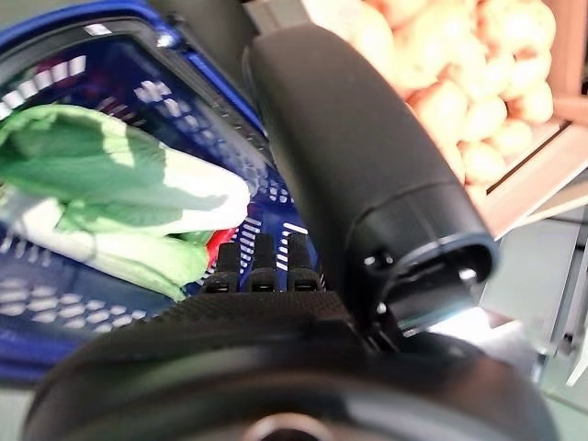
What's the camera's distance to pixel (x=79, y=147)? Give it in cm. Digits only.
27.0

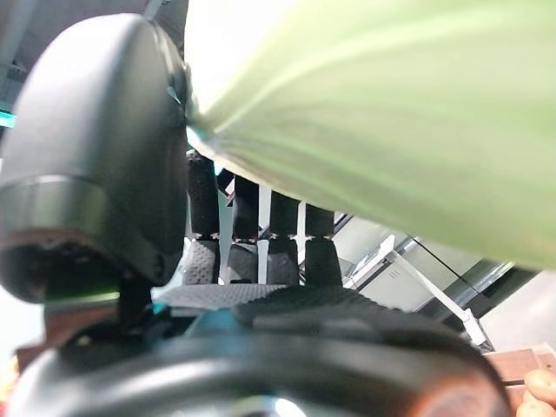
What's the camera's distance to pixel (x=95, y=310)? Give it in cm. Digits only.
4.9

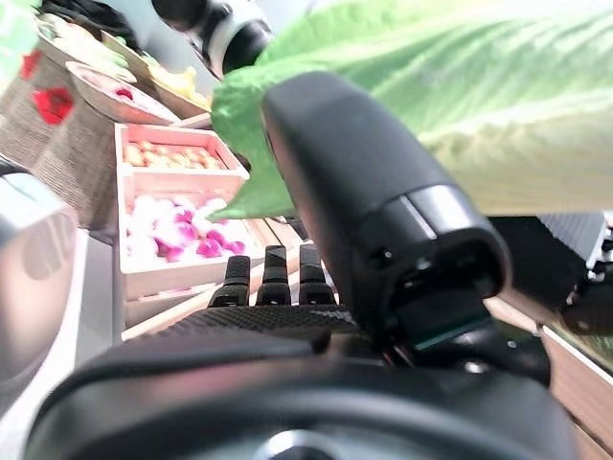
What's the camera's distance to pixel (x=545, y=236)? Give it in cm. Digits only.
16.0

